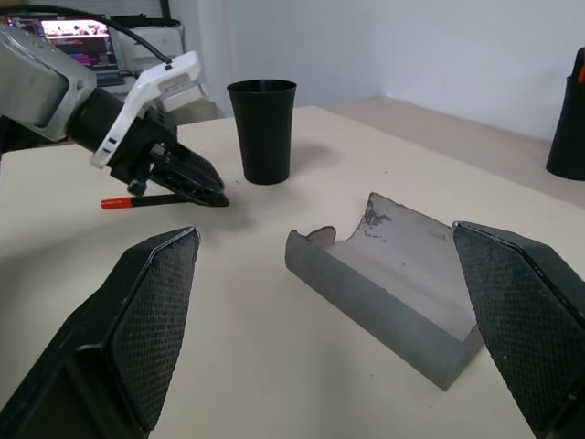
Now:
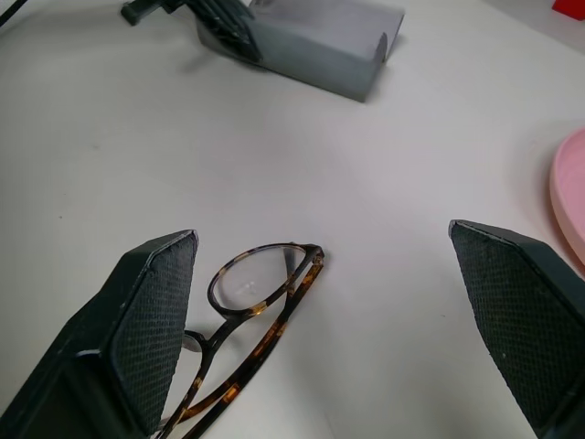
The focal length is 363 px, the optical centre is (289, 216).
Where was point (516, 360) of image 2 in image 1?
on the gripper
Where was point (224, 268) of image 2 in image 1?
out of view
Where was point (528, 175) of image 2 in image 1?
out of view
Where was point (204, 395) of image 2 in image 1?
out of view
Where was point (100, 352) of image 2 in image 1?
on the gripper
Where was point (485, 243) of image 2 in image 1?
on the gripper
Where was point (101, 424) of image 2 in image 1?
on the gripper
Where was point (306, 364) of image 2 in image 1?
out of view
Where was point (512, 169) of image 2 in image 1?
out of view
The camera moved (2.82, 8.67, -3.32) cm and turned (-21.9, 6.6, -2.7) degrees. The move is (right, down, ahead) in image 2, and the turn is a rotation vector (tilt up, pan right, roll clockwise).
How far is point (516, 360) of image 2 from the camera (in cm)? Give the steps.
Same point in image 1: it moves with the camera, so can't triangulate
Depth ≈ 7.2 cm
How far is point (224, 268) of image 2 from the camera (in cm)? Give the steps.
Same point in image 1: out of view, so can't triangulate
Depth ≈ 19.2 cm
